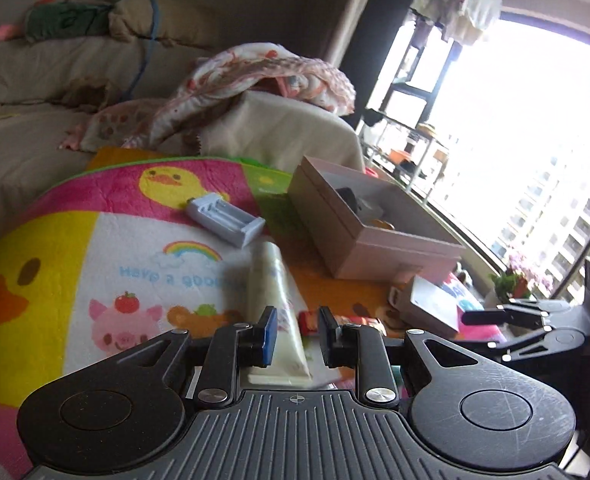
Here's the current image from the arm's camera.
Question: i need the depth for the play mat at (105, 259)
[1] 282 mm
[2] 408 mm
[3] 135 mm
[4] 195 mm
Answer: 4

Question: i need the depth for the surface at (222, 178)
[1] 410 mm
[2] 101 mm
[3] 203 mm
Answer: 1

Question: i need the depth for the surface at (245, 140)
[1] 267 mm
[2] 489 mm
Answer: 2

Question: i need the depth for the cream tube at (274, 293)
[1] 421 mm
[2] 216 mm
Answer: 2

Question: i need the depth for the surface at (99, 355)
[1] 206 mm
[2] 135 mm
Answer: 2

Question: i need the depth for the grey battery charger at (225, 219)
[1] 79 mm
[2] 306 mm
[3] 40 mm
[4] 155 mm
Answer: 2

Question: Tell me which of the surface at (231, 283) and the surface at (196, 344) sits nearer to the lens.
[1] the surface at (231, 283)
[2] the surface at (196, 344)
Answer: 2

